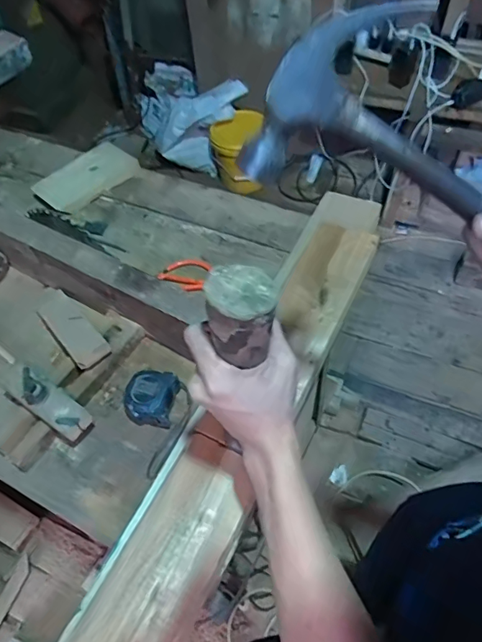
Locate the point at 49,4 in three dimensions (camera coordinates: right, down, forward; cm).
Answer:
(-88.7, -146.8, 215.5)

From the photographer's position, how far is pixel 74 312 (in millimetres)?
705

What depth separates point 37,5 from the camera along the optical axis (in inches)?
84.48

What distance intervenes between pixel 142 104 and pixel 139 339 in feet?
6.681

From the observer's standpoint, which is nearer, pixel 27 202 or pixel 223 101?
pixel 27 202

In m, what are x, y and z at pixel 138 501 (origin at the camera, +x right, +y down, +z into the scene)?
(-0.125, 0.222, 0.572)

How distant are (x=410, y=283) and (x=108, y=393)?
1412 mm

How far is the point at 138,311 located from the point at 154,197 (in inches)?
13.63

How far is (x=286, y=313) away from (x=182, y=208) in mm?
400

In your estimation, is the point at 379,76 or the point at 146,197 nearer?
the point at 146,197

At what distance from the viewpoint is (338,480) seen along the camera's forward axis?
4.530 ft

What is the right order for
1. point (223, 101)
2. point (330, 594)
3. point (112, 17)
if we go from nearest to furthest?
1. point (330, 594)
2. point (223, 101)
3. point (112, 17)

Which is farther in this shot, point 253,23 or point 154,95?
point 154,95

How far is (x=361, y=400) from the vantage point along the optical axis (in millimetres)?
1506

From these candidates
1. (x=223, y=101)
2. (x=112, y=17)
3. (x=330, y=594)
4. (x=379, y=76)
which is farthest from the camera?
(x=112, y=17)

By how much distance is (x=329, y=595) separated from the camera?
322 millimetres

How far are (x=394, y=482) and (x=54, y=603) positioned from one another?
3.148ft

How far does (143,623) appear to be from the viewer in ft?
1.362

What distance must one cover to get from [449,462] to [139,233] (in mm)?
1138

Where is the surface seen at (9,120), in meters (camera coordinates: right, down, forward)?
(-1.148, -0.991, 2.303)

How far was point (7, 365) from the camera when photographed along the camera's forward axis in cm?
70.1

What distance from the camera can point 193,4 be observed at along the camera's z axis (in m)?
2.051

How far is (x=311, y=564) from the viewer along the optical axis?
33.3 centimetres
